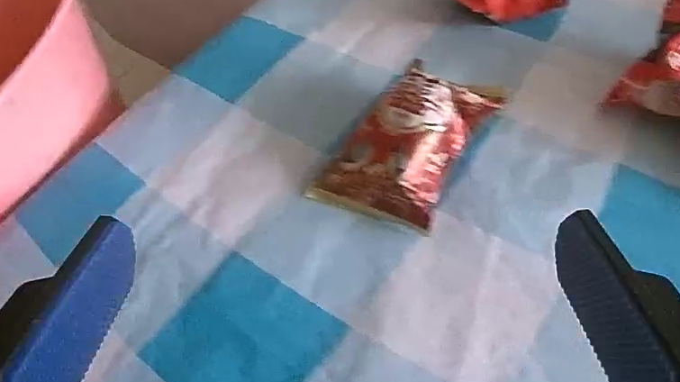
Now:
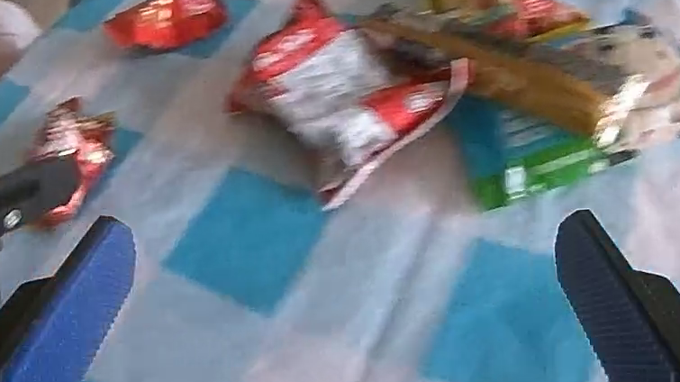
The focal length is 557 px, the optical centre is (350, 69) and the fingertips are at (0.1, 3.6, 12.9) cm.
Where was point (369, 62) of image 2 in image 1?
out of view
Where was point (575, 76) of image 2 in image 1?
out of view
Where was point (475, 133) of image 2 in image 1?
out of view
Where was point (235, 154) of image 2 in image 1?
[620, 151]
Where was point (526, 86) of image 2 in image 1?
out of view
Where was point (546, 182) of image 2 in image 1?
out of view
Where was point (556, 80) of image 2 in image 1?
out of view
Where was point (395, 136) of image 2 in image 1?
out of view
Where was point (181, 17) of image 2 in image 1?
out of view
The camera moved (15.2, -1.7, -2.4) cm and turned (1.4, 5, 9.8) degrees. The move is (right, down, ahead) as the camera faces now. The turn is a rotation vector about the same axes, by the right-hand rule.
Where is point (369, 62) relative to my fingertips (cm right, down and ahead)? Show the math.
In image 1: out of view, so can't triangulate
Estimated depth ≈ 24.3 cm
Right of the camera = (x - centre x) * depth / focal length = (369 - 350) * 24.3 / 557 = 0.8 cm
Down from the camera = (y - centre y) * depth / focal length = (62 - 69) * 24.3 / 557 = -0.3 cm
From the fingertips = (right, down, depth) - fingertips = (0.8, -0.3, 24.3) - (0.1, 3.6, 12.9) = (0.7, -3.9, 11.4) cm
Is that point where the fingertips would close? no
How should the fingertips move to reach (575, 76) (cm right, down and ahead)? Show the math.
In image 1: out of view, so can't triangulate
Estimated depth ≈ 19.5 cm
Right of the camera ≈ 8.3 cm
Down from the camera ≈ 0.2 cm
From the fingertips = (right, down, depth) - fingertips = (8.3, 0.2, 19.5) - (0.1, 3.6, 12.9) = (8.2, -3.4, 6.6) cm
Is that point where the fingertips would close? no
